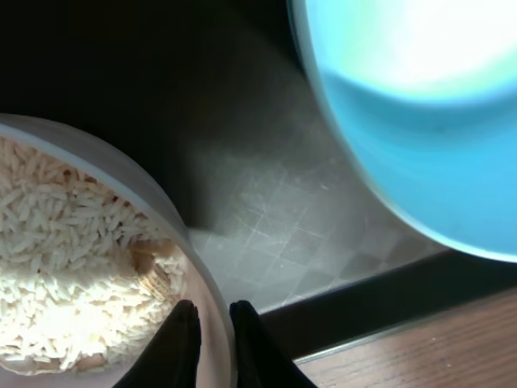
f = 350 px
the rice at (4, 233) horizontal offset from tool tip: Left: 6 cm.
